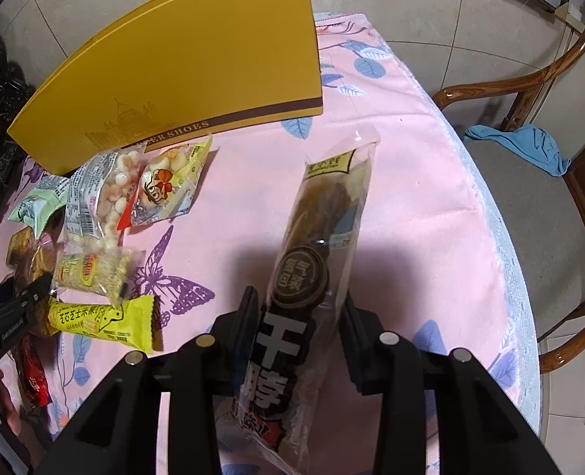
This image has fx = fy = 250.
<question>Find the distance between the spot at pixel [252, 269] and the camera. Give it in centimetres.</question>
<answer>14.2 cm</answer>
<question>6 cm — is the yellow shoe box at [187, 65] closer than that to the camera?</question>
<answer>no</answer>
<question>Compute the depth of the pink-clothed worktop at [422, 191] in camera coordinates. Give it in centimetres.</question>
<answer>14.3 cm</answer>
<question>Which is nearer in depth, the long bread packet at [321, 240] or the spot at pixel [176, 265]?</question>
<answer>the long bread packet at [321, 240]</answer>
